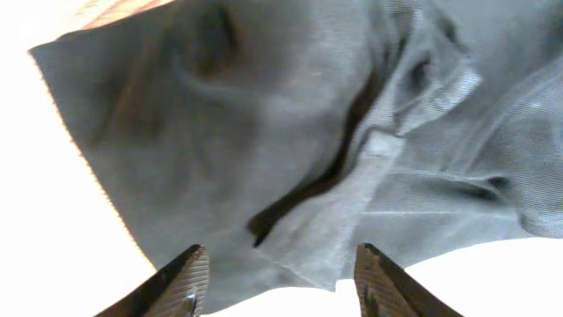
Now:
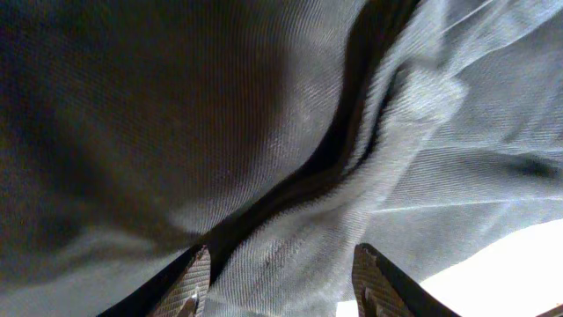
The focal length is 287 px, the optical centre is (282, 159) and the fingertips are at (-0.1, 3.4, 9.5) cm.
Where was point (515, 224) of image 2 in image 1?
[477, 235]
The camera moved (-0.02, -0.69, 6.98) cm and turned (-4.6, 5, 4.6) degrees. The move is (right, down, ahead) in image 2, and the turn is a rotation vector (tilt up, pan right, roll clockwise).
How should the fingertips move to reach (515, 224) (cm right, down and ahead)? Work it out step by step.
Same point in image 1: (477, 235)
Lens distortion: small
Without the rotation = (477, 235) rotated by (4.6, -5, -4.6) degrees = (444, 194)
Shift in x = 444 - 515 = -71 px
Pixels from centre = 444 - 282 = 162 px
Depth = (focal length * move right - pixels from centre * move ahead) / shift = (287 * (-0.02) - 162 * 6.98) / (-71) = (-5.74 - 1130.76) / (-71) = -1136.5 / (-71) = 16.0 cm
Right of the camera: about 13.2 cm
Down from the camera: about 3.7 cm
From the fingertips = (right, down, depth) - fingertips = (13.2, 3.7, 16.0) - (-0.1, 3.4, 9.5) = (13.3, 0.3, 6.5) cm
Between the fingers? no
